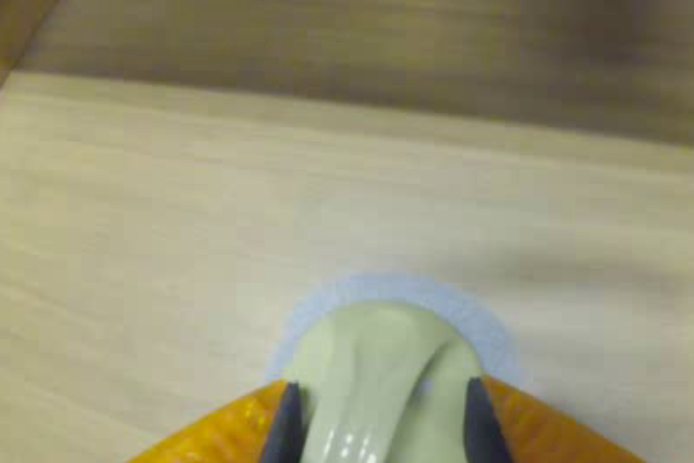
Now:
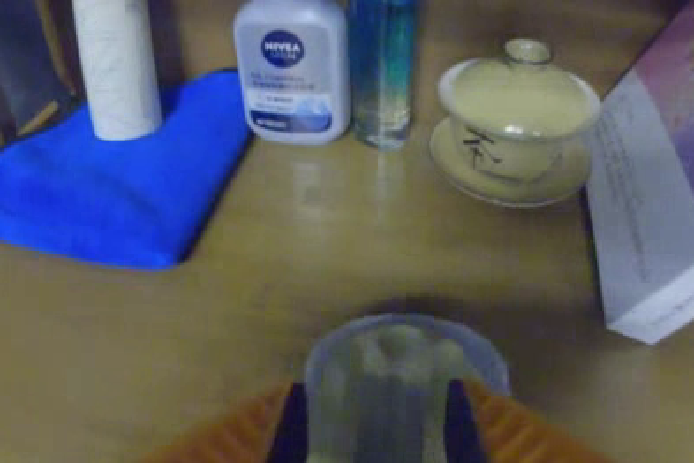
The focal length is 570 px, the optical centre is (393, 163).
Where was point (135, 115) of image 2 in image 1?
out of view
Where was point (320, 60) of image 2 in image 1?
out of view
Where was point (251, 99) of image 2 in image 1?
out of view
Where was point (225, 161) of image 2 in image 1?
out of view
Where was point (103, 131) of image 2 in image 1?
out of view
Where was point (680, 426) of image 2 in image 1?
out of view
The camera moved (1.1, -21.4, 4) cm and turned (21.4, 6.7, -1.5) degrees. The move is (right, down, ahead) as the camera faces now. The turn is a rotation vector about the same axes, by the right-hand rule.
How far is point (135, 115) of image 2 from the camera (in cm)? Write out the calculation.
In image 1: out of view, so can't triangulate
Estimated depth ≈ 30.2 cm
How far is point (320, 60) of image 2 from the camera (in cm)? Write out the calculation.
In image 1: out of view, so can't triangulate
Estimated depth ≈ 27.7 cm
